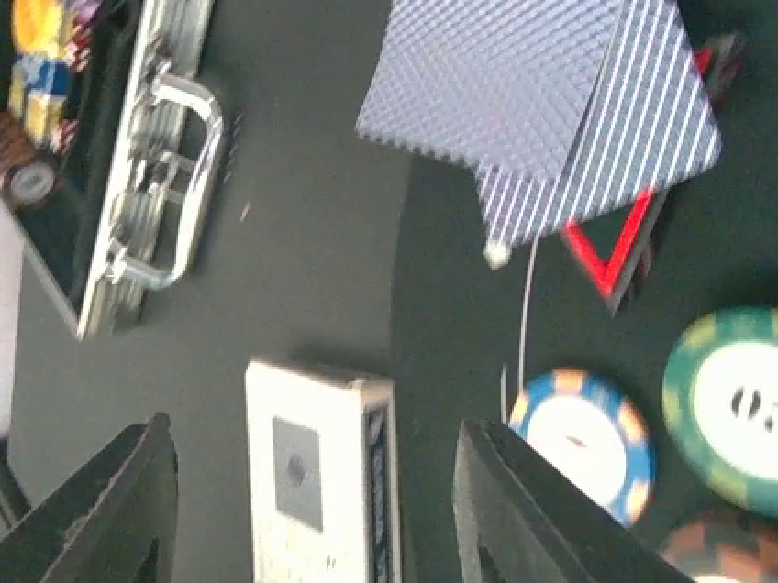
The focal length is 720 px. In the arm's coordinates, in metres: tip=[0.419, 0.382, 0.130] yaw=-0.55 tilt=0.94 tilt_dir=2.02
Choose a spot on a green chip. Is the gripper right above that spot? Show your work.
Green chip: pixel (773, 411)
Where the gripper would land: (664, 350)
Gap right in the image ≈ 0.022 m
Gap up in the image ≈ -0.010 m
Image right, in the arm's axes = (cos(yaw), sin(yaw)) = (cos(-0.55), sin(-0.55)) = (0.853, -0.523)
Image up, in the arm's axes = (-sin(yaw), cos(yaw)) = (0.523, 0.853)
Move = gap right · image right + gap up · image up = 0.022 · (0.853, -0.523) + (-0.010) · (0.523, 0.853) = (0.014, -0.020) m
Goal = tip + move = (0.419, 0.382) + (0.014, -0.020) = (0.433, 0.362) m
Distance to move = √(0.014² + (-0.020)²) = 0.024 m
Lined up (within 0.02 m)? 0.024 ≥ 0.02, so no
